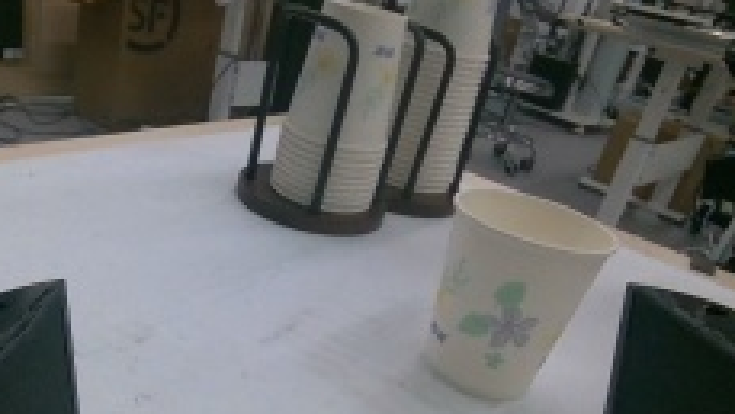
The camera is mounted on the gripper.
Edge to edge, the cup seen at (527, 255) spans 5.5 cm.
